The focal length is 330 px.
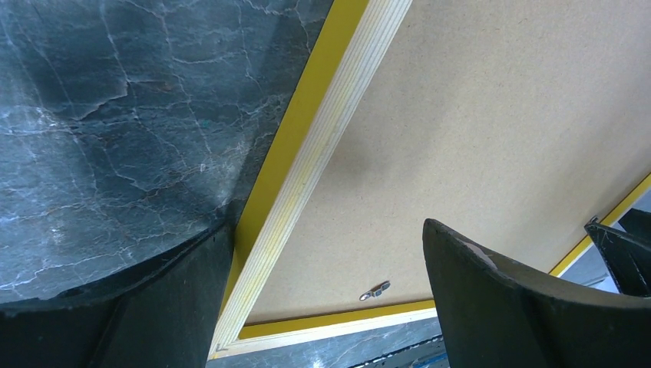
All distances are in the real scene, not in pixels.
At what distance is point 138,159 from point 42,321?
0.074 metres

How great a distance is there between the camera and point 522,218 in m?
0.282

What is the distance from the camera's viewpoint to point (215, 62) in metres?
0.107

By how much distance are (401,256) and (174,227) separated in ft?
0.484

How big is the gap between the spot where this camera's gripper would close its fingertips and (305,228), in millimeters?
19

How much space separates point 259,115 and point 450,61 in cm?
8.7

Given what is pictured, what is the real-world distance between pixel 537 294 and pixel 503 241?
0.257 meters

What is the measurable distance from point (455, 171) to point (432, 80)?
6.9 cm

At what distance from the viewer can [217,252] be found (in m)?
0.126

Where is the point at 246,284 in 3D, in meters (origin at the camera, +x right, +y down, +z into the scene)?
(-0.038, 0.045, 0.149)

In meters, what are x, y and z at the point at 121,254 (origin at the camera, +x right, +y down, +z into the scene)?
(-0.085, 0.028, 0.134)

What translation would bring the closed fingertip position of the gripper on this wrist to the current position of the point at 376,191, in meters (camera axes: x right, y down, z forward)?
(0.026, -0.015, 0.025)

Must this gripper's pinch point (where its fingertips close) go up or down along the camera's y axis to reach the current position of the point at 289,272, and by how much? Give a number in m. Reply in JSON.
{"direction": "down", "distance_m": 0.029}

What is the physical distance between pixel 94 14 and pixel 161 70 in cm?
2.0

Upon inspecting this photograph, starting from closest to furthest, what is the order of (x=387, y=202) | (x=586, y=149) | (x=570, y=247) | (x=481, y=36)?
(x=481, y=36), (x=387, y=202), (x=586, y=149), (x=570, y=247)

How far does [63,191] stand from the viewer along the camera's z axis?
109 millimetres

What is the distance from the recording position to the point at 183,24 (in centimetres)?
9.7

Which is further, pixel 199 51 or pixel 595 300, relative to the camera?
pixel 199 51

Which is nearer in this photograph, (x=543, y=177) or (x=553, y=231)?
(x=543, y=177)

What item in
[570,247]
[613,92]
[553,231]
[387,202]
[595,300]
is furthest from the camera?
[570,247]

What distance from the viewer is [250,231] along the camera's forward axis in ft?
0.461

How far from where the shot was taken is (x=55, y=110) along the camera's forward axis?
0.095 meters

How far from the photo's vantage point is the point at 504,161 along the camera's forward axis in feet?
0.706

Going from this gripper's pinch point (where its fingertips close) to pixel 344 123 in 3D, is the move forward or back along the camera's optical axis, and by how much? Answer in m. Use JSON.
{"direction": "back", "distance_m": 0.025}

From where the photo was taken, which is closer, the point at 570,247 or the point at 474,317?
the point at 474,317

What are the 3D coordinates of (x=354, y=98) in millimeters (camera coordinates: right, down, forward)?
(8, -31, 120)

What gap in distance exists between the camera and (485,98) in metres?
0.171
